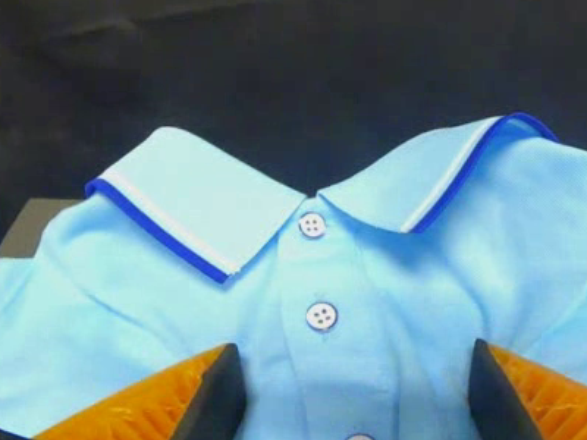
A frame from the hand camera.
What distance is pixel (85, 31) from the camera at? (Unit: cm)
68.8 cm
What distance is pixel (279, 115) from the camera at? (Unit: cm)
79.3 cm
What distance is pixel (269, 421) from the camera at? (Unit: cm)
13.5 cm
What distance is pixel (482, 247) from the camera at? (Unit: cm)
15.6 cm
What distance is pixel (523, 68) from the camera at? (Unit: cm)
67.6 cm
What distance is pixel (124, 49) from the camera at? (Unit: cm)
71.5 cm
